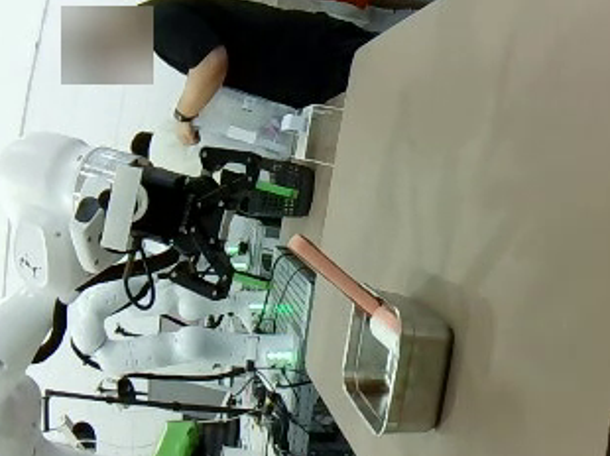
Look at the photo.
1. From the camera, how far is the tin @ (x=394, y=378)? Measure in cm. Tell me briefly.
61.8 centimetres.
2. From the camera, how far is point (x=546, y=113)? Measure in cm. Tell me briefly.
53.0 centimetres.
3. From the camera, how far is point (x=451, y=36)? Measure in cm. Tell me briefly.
76.5 centimetres.
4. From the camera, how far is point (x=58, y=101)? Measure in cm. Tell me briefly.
440.0 centimetres.
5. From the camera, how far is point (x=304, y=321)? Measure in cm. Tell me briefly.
227.1 centimetres.
